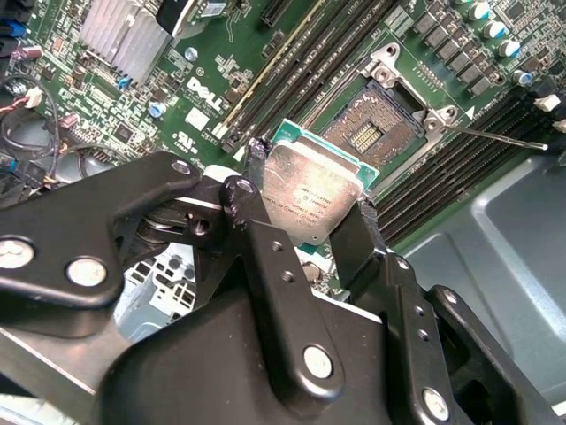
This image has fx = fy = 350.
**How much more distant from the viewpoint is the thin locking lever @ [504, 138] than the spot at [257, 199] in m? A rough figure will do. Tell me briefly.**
That's about 0.11 m.

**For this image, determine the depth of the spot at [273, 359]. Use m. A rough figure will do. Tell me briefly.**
The spot at [273, 359] sits about 0.07 m away.

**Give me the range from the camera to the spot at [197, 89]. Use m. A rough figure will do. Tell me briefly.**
It's roughly 0.23 m from the lens.

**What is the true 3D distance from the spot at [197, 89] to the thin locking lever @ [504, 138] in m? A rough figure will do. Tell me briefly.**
Somewhere around 0.20 m.

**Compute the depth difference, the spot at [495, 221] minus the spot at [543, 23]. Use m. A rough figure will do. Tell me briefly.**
I'd say 0.04 m.

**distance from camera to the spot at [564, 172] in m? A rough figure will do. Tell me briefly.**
I'd say 0.21 m.

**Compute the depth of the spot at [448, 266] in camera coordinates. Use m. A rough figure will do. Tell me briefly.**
Somewhere near 0.24 m.

